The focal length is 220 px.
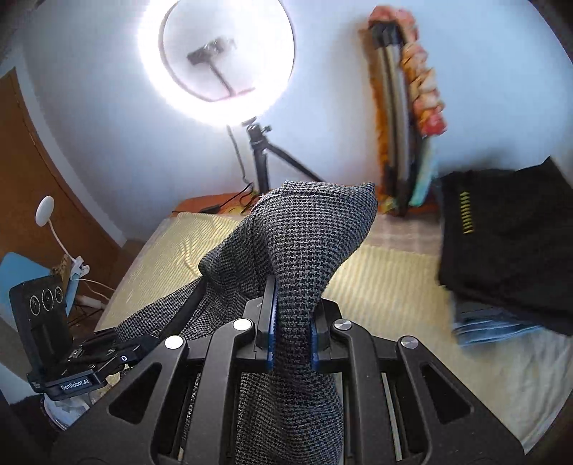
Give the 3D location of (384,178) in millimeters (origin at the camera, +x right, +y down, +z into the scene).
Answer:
(164, -82, 343)

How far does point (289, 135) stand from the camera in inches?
15.22

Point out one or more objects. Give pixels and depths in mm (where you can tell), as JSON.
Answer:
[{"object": "wooden door", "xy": [39, 179]}, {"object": "rolled mat", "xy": [404, 118], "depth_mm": 229}, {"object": "pants", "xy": [308, 243], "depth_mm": 98}]

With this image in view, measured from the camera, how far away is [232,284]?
0.514 ft

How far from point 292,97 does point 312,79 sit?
4.8 centimetres

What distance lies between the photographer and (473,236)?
0.186 metres

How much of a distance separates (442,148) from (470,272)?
0.231m

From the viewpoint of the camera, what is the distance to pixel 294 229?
0.105 m

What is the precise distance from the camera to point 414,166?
26.5 cm

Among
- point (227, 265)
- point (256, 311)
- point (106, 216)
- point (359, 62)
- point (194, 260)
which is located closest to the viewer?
point (256, 311)

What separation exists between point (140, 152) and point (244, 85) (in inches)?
20.39

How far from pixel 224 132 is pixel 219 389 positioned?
1.546 feet

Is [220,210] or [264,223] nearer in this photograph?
[264,223]

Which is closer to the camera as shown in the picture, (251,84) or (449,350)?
(449,350)

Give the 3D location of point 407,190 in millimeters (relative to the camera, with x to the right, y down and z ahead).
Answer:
(173, -53, 286)

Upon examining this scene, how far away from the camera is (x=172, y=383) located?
4.4 centimetres

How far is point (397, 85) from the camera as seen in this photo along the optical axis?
205 mm

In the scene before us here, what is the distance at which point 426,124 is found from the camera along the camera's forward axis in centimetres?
21.4
